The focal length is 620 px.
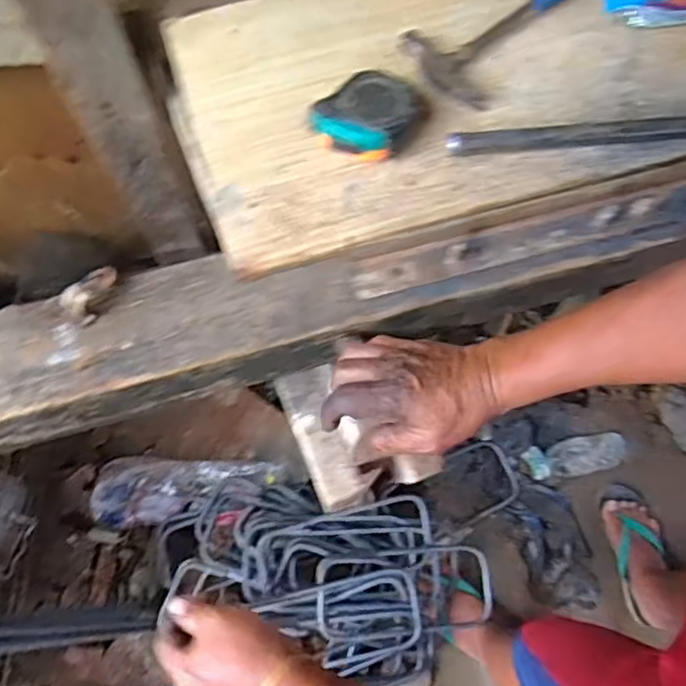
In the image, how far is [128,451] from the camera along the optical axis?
4.056 feet

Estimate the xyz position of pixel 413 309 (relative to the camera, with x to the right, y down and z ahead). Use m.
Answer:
(0.064, -0.031, 0.561)

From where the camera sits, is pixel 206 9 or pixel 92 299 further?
pixel 206 9

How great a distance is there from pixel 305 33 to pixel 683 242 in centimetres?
42.8

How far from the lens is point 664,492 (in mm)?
1280

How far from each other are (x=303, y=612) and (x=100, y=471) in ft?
1.554

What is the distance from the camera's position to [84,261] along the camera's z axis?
4.646ft

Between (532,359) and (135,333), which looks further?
(135,333)

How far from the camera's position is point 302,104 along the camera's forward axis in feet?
2.007

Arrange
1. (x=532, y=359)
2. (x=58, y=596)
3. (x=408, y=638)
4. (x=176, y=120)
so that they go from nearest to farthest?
(x=532, y=359) < (x=176, y=120) < (x=408, y=638) < (x=58, y=596)

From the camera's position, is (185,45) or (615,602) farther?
(615,602)

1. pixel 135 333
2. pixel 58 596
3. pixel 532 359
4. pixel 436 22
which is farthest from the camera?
pixel 58 596

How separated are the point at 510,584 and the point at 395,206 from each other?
0.945m

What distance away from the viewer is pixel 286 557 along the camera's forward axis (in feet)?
3.658

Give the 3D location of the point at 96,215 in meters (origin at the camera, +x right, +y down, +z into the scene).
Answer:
(-0.505, -0.261, 1.280)

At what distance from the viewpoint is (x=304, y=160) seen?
1.937ft

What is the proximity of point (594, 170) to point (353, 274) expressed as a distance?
0.252 meters

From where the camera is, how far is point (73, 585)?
1.194m

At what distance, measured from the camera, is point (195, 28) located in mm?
651

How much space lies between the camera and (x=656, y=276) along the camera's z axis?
1.327 feet

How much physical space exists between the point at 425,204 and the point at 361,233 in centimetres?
6.8

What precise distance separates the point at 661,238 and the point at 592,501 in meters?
0.849

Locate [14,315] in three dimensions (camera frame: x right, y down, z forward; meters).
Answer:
(-0.294, -0.025, 0.562)
